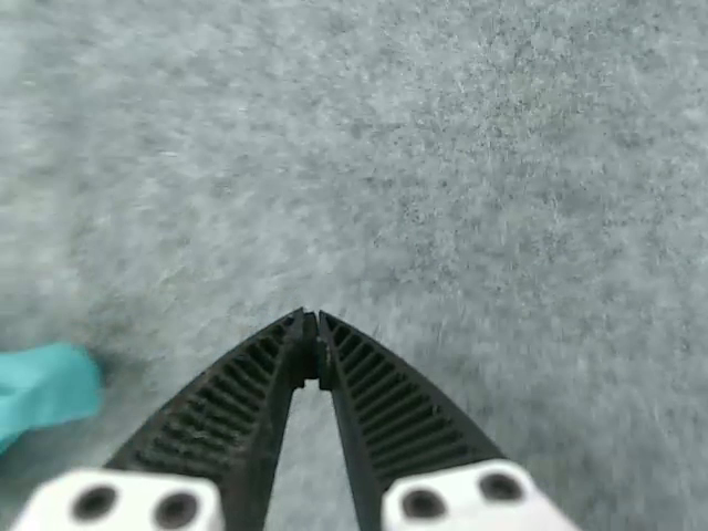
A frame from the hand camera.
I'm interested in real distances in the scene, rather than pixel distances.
What's the spatial distance between pixel 201,336 and pixel 352,343? 6.6 centimeters
what depth is pixel 145,45 at 17.0 centimeters
From the camera, how far is pixel 259,326? 16.8 centimeters
